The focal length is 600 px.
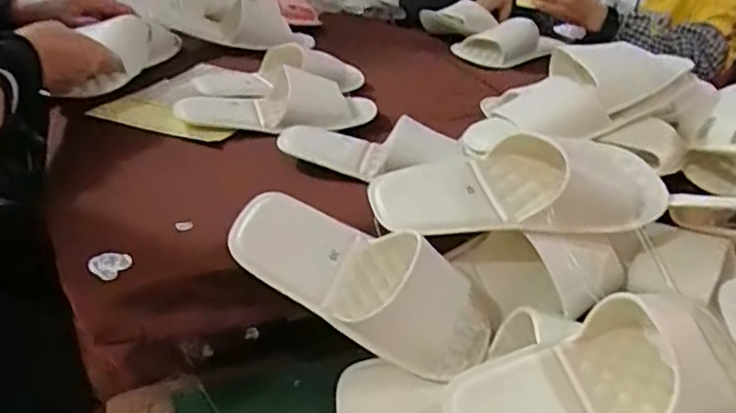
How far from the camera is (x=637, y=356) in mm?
474

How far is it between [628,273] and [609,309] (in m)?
0.095

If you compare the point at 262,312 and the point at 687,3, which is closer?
the point at 262,312

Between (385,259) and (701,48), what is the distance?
86.3cm

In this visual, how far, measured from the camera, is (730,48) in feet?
3.508

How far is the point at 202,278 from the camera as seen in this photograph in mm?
458

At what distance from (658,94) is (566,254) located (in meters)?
0.232

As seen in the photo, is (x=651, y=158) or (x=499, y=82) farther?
(x=499, y=82)

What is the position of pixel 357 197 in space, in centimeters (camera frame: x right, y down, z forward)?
(-1.0, -0.8, 56.5)

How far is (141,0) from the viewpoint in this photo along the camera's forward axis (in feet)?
3.159

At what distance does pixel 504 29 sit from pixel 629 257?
0.540 metres

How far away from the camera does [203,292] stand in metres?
0.459

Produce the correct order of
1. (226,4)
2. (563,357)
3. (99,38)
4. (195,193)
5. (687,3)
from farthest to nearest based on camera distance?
1. (687,3)
2. (226,4)
3. (99,38)
4. (195,193)
5. (563,357)

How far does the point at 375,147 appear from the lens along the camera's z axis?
0.636 metres

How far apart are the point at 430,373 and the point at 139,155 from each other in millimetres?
369

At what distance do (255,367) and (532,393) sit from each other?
0.776 ft

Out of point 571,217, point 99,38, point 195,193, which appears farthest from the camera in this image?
point 99,38

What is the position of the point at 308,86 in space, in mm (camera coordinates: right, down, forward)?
(-72, -145, 725)

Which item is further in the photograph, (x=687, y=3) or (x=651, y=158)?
(x=687, y=3)

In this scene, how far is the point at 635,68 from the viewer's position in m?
0.631

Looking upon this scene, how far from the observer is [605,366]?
1.508 ft

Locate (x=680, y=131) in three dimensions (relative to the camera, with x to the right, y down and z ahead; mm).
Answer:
(351, -84, 675)

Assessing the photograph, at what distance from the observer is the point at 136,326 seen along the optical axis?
0.432 m
